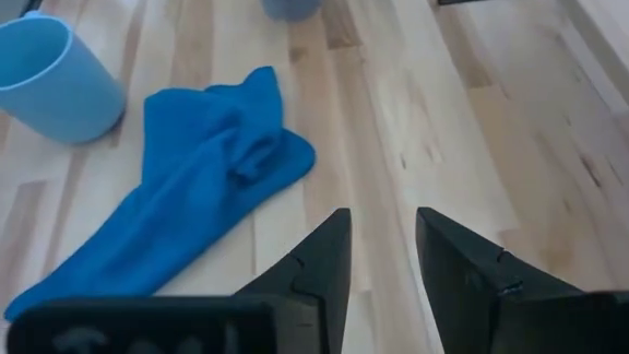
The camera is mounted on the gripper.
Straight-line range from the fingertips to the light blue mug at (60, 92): 32.3 cm.
